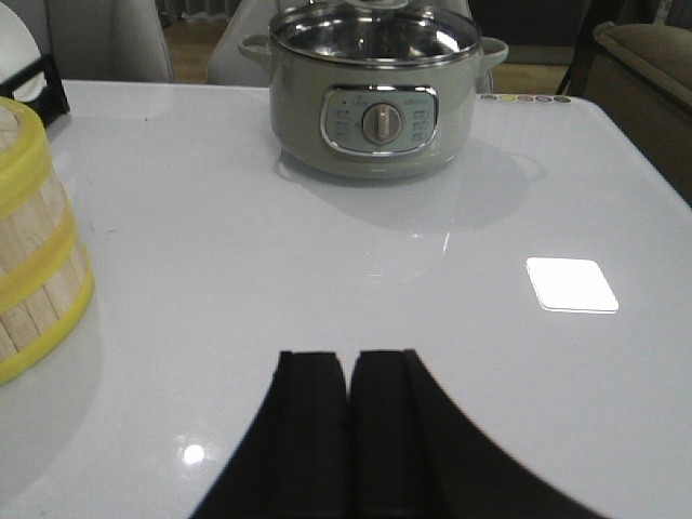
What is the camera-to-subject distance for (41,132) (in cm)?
38.7

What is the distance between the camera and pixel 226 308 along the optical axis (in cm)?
44.4

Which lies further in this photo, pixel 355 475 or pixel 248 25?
pixel 248 25

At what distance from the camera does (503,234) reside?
0.54 m

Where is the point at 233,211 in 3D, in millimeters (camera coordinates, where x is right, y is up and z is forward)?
(-116, 38, 562)

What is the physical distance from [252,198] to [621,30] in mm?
1373

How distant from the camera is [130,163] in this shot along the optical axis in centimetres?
64.2

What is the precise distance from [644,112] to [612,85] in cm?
19.0

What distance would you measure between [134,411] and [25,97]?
1.626 feet

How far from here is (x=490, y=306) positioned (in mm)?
451

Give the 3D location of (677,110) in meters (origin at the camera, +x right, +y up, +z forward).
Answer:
(0.771, 0.313, 1.236)

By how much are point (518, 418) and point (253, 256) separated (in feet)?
0.88

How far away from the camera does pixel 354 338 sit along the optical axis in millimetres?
416

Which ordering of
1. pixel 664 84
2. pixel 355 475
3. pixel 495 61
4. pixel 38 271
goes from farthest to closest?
pixel 664 84
pixel 495 61
pixel 38 271
pixel 355 475

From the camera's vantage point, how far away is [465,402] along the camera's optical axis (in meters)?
0.37

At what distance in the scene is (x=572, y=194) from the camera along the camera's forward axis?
610 mm

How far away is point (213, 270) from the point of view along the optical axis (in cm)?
48.3

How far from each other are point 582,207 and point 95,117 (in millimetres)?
638

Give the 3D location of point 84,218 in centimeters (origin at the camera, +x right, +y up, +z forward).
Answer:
(-26.2, 2.9, 54.6)

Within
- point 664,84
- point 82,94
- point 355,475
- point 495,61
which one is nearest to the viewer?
point 355,475

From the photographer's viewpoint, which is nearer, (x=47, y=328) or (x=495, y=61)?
(x=47, y=328)

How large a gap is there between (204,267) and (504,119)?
0.50 m

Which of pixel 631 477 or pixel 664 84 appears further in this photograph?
pixel 664 84
